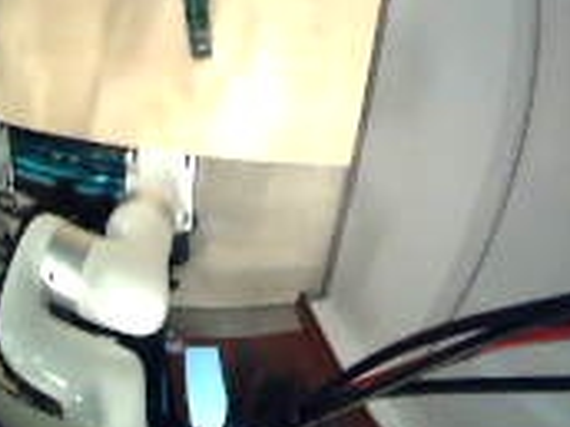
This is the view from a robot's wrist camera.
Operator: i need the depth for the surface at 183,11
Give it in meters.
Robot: 0.300 m, roughly.
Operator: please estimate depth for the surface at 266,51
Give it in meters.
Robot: It's about 0.364 m away.
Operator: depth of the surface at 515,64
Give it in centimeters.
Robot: Close to 41.6 cm.
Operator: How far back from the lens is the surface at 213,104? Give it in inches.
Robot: Roughly 15.6 in from the viewpoint.
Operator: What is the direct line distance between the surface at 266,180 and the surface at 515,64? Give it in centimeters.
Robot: It comes to 113.4 cm.
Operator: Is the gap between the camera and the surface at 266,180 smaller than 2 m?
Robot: yes
